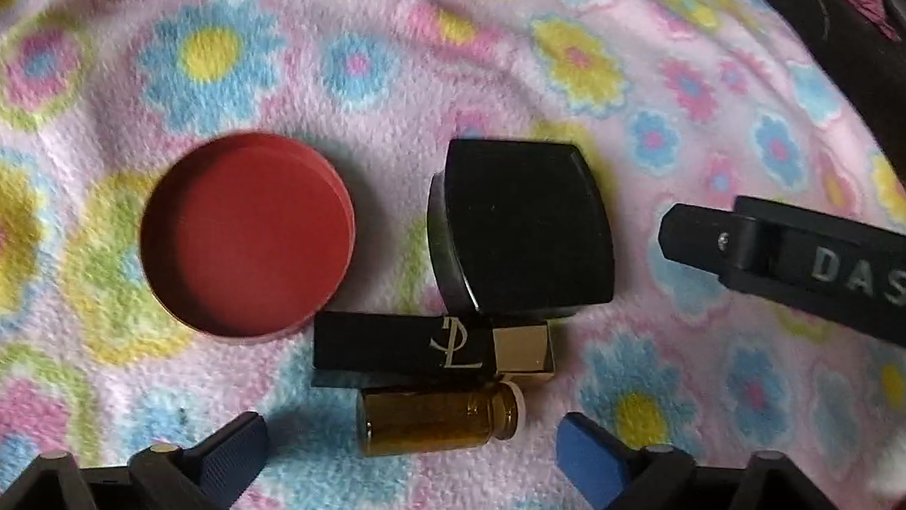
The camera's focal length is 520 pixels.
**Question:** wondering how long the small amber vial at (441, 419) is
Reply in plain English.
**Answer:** Along its longest axis, the small amber vial at (441, 419) measures 5.2 cm.

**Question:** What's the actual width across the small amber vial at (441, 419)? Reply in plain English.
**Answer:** From the image, the width of the small amber vial at (441, 419) is estimated at 2.0 cm.

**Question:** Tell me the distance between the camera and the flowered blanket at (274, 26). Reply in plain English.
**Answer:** The camera sees the flowered blanket at (274, 26) at a depth of 19.0 cm.

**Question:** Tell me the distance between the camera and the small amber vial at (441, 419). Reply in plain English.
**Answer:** The camera depth at the small amber vial at (441, 419) is 15.6 cm.

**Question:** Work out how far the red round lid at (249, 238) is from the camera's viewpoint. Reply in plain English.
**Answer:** The red round lid at (249, 238) appears at a camera distance of 16.8 cm.

